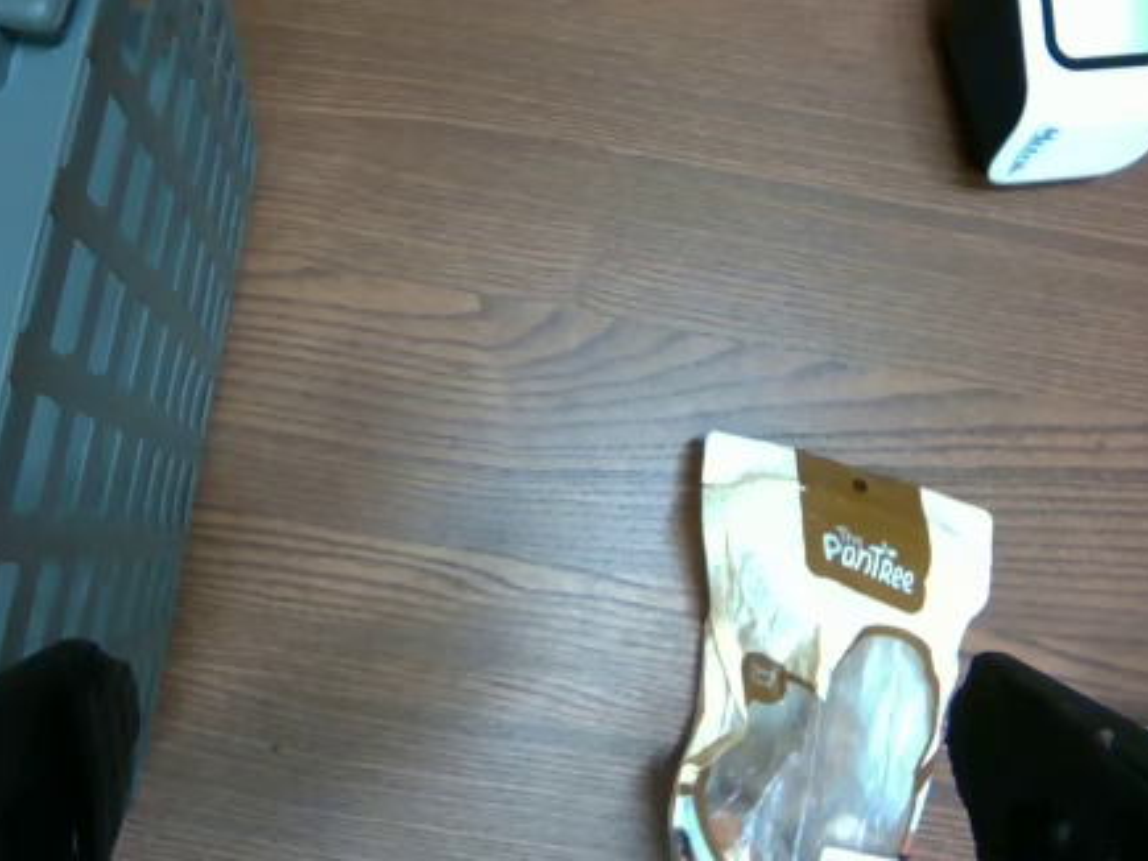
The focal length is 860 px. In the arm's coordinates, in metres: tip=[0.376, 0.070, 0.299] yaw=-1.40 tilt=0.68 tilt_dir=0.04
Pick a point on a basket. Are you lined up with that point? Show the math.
Basket: at (40, 252)
Spot straight below the gripper: (463, 605)
Offset right in the picture ~ -0.085 m
Offset up in the picture ~ 0.071 m
Picture right, in the arm's axes = (cos(yaw), sin(yaw)) = (cos(-1.40), sin(-1.40)) = (0.170, -0.985)
Picture up, in the arm's axes = (-sin(yaw), cos(yaw)) = (0.985, 0.170)
Move = offset right * picture right + offset up * picture up = -0.085 * (0.170, -0.985) + 0.071 * (0.985, 0.170) = (0.055, 0.096) m
Target = tip + move = (0.376, 0.070) + (0.055, 0.096) = (0.431, 0.166) m
Distance to move = sqrt(0.055**2 + 0.096**2) = 0.111 m
Lined up (within 0.02 m)? 0.111 >= 0.02, so no
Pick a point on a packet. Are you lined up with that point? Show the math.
Packet: at (851, 555)
Spot straight below the gripper: (463, 605)
Offset right in the picture ~ 0.166 m
Offset up in the picture ~ 0.022 m
Picture right, in the arm's axes = (cos(yaw), sin(yaw)) = (cos(-1.40), sin(-1.40)) = (0.170, -0.985)
Picture up, in the arm's axes = (-sin(yaw), cos(yaw)) = (0.985, 0.170)
Move = offset right * picture right + offset up * picture up = 0.166 * (0.170, -0.985) + 0.022 * (0.985, 0.170) = (0.050, -0.160) m
Target = tip + move = (0.376, 0.070) + (0.050, -0.160) = (0.426, -0.090) m
Distance to move = sqrt(0.050**2 + (-0.160)**2) = 0.168 m
Lined up (within 0.02 m)? 0.168 >= 0.02, so no
